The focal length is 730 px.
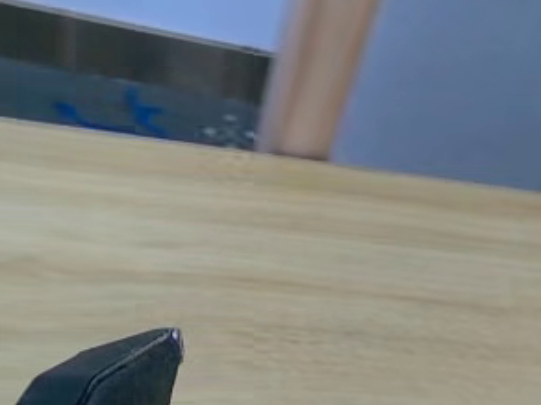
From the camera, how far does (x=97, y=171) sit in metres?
0.224

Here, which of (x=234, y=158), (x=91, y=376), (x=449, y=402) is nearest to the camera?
(x=91, y=376)

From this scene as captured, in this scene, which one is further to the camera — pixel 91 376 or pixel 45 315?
pixel 45 315

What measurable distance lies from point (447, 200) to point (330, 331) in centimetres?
7.1

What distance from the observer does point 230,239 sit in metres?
0.216

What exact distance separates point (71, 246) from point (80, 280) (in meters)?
0.011

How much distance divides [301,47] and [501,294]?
99mm

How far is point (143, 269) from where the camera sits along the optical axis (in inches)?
8.08

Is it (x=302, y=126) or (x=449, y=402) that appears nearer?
(x=449, y=402)

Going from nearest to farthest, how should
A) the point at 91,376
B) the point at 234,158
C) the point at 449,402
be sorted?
the point at 91,376 → the point at 449,402 → the point at 234,158

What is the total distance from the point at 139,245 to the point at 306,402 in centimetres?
6.5

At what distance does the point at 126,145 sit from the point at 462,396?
12.5 centimetres

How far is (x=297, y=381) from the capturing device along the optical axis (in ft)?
0.620

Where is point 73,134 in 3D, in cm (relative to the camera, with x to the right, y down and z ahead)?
(-5.8, -2.0, 23.0)

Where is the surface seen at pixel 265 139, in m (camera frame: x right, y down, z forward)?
(-0.001, -0.022, 0.257)

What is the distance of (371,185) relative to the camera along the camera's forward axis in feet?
0.788

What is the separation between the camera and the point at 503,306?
0.218m

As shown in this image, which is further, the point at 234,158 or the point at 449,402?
the point at 234,158

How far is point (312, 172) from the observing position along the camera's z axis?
0.238 metres

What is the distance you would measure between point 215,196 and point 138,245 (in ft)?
0.096

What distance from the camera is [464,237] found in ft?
0.766

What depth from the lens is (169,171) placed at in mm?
228

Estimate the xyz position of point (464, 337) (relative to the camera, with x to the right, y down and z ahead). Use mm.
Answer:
(57, 40, 207)
